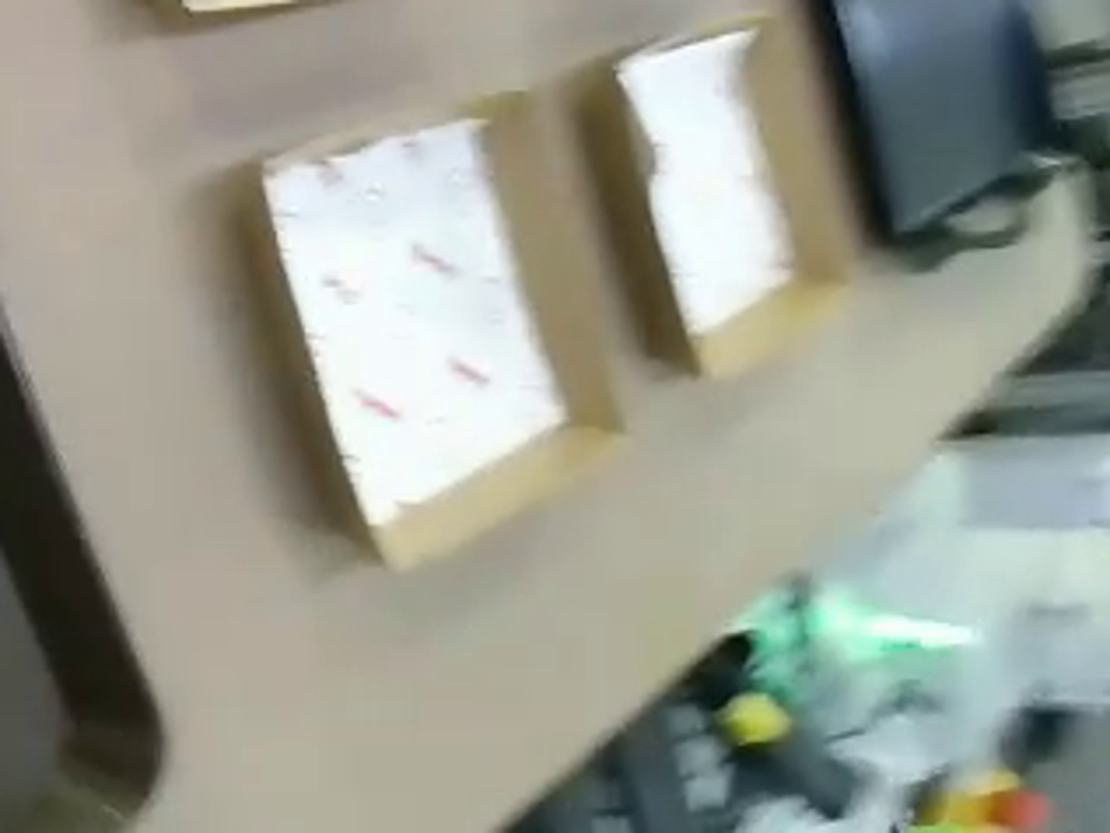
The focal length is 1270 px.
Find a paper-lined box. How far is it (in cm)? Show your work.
Pixel: (425, 253)
Endpoints: (387, 131), (503, 520)
Size in pixels = sqrt((503 - 387)^2 + (520 - 131)^2) = 406 px
True size ≈ 14.9 cm
Distance = focal length * true size / size in pixels = 1270 * 14.9 / 406 = 46.6 cm
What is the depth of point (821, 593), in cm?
91.2
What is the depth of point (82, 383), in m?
0.367
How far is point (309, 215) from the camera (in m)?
0.424
